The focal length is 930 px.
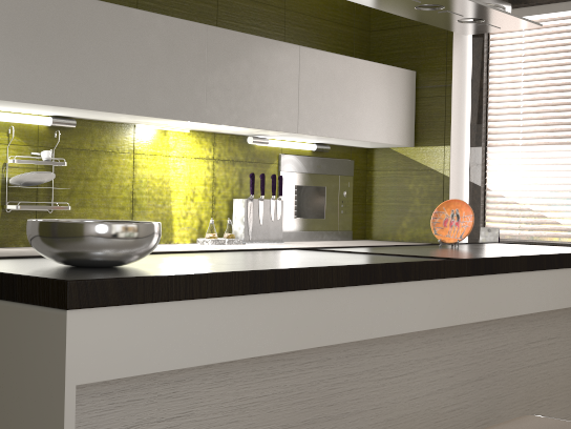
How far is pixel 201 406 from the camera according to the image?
89.2 inches

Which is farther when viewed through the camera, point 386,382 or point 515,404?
point 515,404

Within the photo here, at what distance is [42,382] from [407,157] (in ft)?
12.8

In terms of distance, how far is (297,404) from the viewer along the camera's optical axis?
255 centimetres

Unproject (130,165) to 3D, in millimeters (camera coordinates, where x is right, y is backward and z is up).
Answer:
(-700, -4170, 221)

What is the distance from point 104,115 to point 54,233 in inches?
71.4

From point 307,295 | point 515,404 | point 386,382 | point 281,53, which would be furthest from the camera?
point 281,53

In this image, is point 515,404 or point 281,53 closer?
point 515,404

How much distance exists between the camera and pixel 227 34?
4.15 metres

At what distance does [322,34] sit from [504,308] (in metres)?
2.61

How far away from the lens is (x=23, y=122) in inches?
145

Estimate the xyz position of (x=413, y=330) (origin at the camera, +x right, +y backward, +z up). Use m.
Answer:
(0.35, -2.61, -0.32)

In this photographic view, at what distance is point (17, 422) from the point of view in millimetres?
1794

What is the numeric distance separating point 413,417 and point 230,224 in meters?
1.75

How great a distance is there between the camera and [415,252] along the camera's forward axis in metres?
3.22

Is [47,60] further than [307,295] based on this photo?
Yes

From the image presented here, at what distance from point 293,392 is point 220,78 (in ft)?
6.40

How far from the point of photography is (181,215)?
14.5 ft

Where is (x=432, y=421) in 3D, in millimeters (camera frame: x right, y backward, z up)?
(484, -3107, -679)

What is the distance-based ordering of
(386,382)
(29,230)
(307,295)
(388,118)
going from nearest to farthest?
(29,230) → (307,295) → (386,382) → (388,118)

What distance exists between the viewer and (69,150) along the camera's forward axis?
391cm

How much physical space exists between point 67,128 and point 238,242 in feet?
3.44

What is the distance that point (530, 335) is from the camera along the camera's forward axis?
12.0 feet
